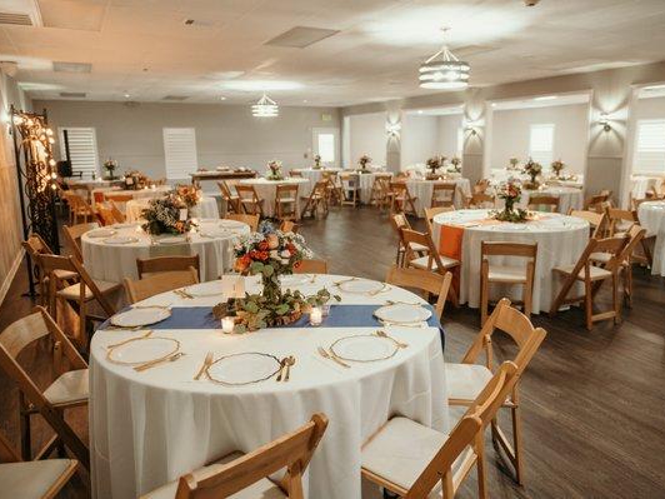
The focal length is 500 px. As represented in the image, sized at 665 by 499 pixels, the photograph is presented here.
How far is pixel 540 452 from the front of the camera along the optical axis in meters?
2.54

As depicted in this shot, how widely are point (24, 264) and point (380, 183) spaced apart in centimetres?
752

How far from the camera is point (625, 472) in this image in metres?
2.37

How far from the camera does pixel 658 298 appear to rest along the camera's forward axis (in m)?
4.94

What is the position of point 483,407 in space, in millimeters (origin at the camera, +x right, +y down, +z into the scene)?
(480, 502, 1572)

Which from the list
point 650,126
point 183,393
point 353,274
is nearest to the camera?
point 183,393

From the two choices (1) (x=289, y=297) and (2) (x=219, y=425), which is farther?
(1) (x=289, y=297)

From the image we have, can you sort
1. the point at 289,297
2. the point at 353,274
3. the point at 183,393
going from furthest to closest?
the point at 353,274 > the point at 289,297 > the point at 183,393

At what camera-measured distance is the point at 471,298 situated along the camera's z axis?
4.67 m

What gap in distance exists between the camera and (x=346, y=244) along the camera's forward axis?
7833 mm

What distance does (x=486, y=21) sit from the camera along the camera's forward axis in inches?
192

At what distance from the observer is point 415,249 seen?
211 inches

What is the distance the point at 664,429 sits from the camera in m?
2.72

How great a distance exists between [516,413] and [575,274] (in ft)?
7.55

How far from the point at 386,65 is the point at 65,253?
569cm

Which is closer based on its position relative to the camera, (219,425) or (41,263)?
(219,425)

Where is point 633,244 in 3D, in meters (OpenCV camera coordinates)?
(2.60, -0.04, 4.23)

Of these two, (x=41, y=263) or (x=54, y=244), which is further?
(x=54, y=244)

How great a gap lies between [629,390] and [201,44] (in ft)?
18.6

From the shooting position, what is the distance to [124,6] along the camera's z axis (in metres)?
4.39

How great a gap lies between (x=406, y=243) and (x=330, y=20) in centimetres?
228

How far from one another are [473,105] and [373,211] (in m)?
3.46

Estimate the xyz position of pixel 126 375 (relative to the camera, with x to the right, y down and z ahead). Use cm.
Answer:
(-74, 45, 182)
